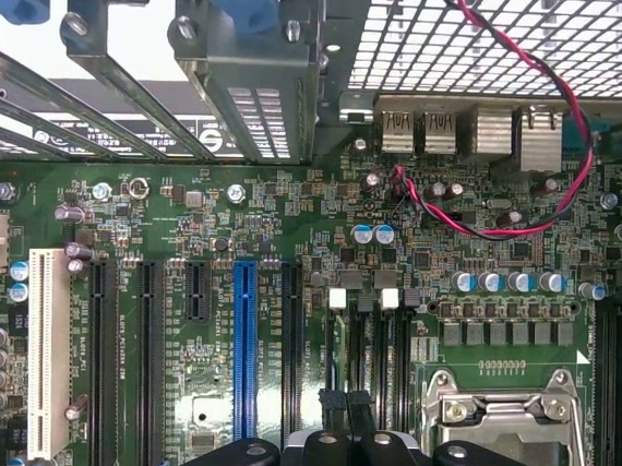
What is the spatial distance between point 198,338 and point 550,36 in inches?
6.69

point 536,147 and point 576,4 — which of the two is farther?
point 536,147

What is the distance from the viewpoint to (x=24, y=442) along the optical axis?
0.184m

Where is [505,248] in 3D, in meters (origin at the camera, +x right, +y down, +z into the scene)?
(0.090, 0.007, 0.194)

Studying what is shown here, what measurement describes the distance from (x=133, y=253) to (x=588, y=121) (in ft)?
0.676

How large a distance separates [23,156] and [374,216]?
152 millimetres

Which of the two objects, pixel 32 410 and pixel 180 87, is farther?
pixel 32 410

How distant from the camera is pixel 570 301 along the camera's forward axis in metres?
0.194

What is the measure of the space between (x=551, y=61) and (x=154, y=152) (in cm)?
14.5

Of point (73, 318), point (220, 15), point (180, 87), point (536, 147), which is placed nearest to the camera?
point (220, 15)

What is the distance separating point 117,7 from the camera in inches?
3.33

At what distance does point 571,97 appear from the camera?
0.090m

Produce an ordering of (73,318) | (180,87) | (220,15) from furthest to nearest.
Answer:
(73,318) → (180,87) → (220,15)

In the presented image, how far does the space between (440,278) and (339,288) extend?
0.050m

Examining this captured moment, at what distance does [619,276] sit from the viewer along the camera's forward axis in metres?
0.190

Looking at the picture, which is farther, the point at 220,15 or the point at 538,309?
the point at 538,309

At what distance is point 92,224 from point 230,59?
137mm

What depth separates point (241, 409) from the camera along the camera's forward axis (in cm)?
18.3

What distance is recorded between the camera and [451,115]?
17.6 cm

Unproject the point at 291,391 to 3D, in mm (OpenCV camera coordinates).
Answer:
(-8, 70, 189)

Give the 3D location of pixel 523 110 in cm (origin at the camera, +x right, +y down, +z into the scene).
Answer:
(8.3, -4.8, 16.5)

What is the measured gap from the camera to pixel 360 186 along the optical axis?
19.4 cm

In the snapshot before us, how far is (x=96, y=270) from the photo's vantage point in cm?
18.2
